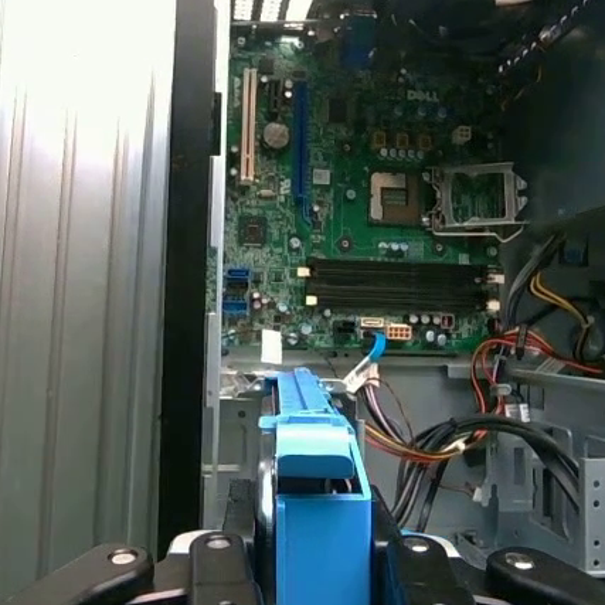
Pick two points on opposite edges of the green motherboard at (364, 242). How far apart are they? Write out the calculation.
True span ≈ 21.8 cm
Opposite edges: (360, 346), (372, 67)
Span in the image = √((372 − 360)² + (346 − 67)²) = 279 px
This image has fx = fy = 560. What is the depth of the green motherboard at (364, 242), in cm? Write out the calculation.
Distance = focal length × true span / span in the image = 560 × 21.8 / 279 = 43.8 cm
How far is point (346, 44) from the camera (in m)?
0.431
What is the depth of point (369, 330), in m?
0.419
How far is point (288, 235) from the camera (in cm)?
42.4
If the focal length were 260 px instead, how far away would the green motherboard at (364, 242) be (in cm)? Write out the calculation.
Distance = focal length × true span / span in the image = 260 × 21.8 / 279 = 20.3 cm
